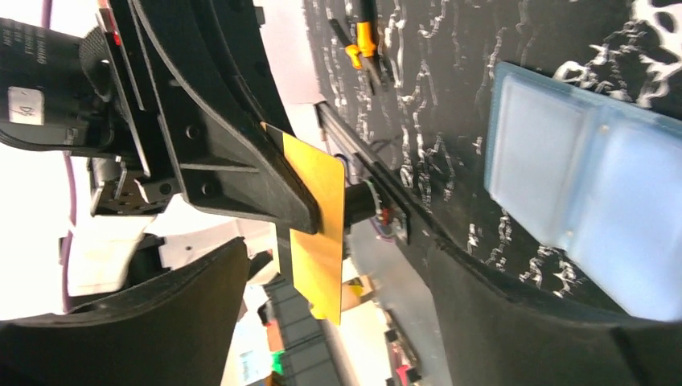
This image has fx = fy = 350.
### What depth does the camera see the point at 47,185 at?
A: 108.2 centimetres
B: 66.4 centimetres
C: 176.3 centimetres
B: 66.4 centimetres

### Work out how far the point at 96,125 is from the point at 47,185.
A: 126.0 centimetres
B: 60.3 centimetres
B: 60.3 centimetres

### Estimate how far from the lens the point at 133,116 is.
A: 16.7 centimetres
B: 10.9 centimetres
A: 16.7 centimetres

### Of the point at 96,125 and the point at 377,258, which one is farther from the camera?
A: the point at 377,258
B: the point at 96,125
A: the point at 377,258

